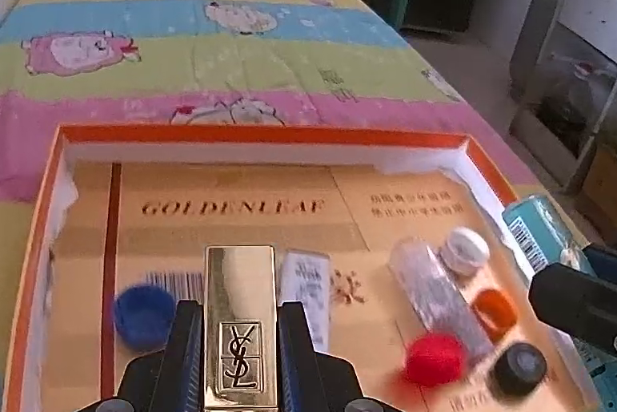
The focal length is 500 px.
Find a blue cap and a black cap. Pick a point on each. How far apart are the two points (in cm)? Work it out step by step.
Blue cap: pixel (143, 309), depth ≈ 22.3 cm
Black cap: pixel (522, 367), depth ≈ 22.0 cm
Difference in the image plane ≈ 19.8 cm
Depth difference = 22.3 - 22.0 = 0.3 cm
Straight-line distance = √(difference in the image plane² + depth difference²) = √(19.8² + 0.3²) = 19.8 cm
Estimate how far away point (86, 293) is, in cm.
23.9
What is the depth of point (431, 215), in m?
0.323
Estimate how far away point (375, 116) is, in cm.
42.1
